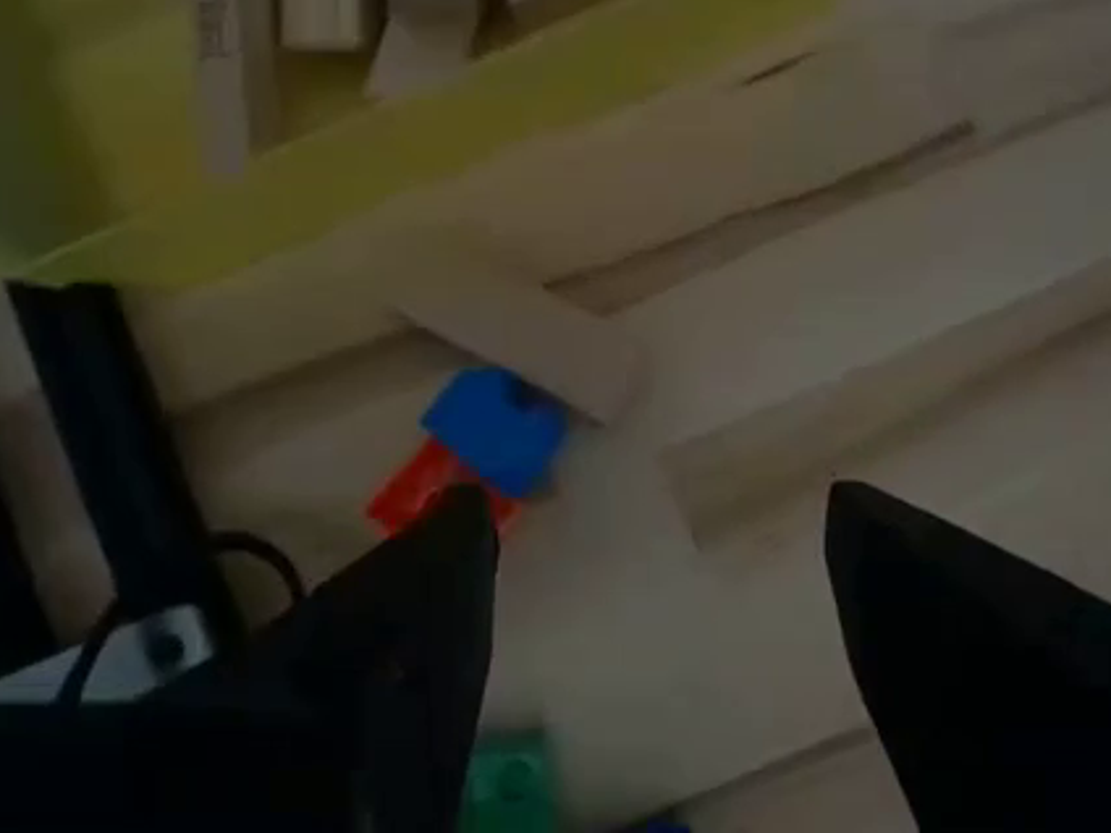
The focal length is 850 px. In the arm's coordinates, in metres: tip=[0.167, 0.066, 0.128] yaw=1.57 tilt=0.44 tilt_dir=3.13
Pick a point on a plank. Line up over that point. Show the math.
Plank: pixel (769, 454)
Spot straight below the gripper: (626, 481)
Offset right in the picture ≈ 0.041 m
Offset up in the picture ≈ 0.008 m
Picture right, in the arm's axes = (cos(yaw), sin(yaw)) = (cos(1.57), sin(1.57)) = (0.001, 1.000)
Picture up, in the arm's axes = (-sin(yaw), cos(yaw)) = (-1.000, 0.001)
Move = offset right × picture right + offset up × picture up = 0.041 × (0.001, 1.000) + 0.008 × (-1.000, 0.001) = (-0.008, 0.041) m
Target = tip + move = (0.167, 0.066) + (-0.008, 0.041) = (0.159, 0.107) m
Length of the move = √((-0.008)² + 0.041²) = 0.042 m
Lined up to begin with (within 0.02 m)? 0.042 ≥ 0.02, so no
